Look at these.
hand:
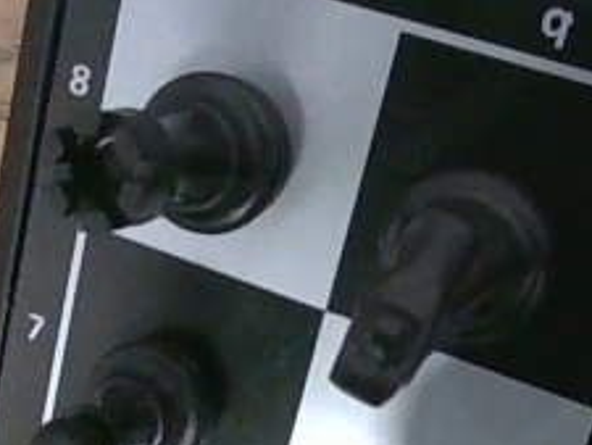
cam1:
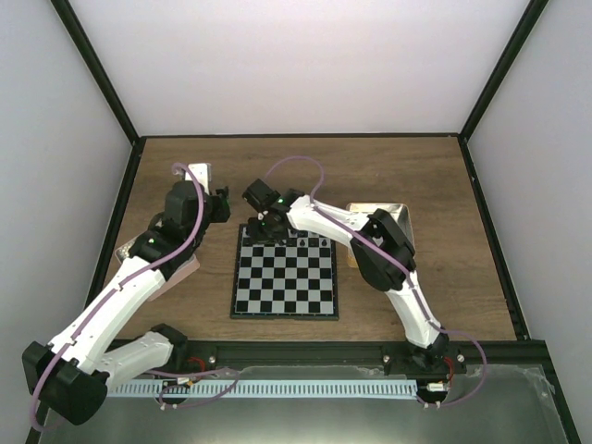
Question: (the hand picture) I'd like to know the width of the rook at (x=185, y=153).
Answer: 1.5 cm

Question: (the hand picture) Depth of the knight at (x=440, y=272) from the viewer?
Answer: 8.3 cm

